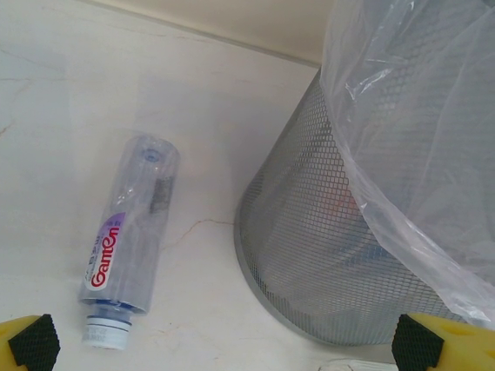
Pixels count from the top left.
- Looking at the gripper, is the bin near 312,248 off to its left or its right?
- Right.
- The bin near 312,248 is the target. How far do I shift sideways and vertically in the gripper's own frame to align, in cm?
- Right 7.1 centimeters; down 7.3 centimeters.
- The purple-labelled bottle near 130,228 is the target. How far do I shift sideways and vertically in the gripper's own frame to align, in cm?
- Left 7.1 centimeters; down 6.2 centimeters.
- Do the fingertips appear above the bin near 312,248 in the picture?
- No.
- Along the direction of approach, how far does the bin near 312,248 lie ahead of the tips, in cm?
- 15.5 centimeters.
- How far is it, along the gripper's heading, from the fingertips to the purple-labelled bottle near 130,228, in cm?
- 16.5 centimeters.
